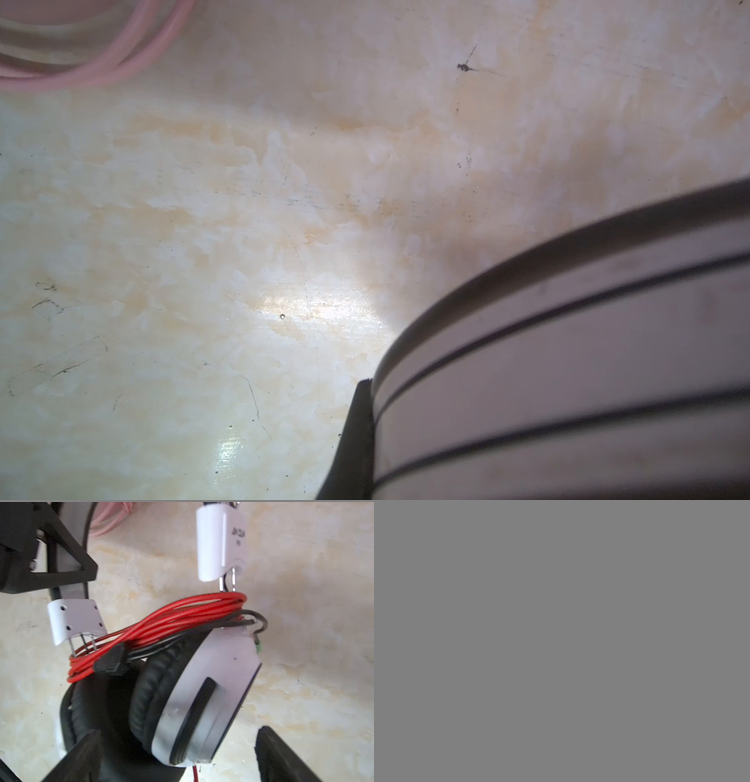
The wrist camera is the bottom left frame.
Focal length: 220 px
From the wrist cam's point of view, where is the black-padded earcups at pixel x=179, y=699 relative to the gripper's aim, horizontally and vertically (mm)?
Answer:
Shift it 2 mm to the right and 6 mm up.
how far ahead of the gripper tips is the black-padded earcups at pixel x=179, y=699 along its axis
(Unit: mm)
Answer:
Roughly 15 mm.
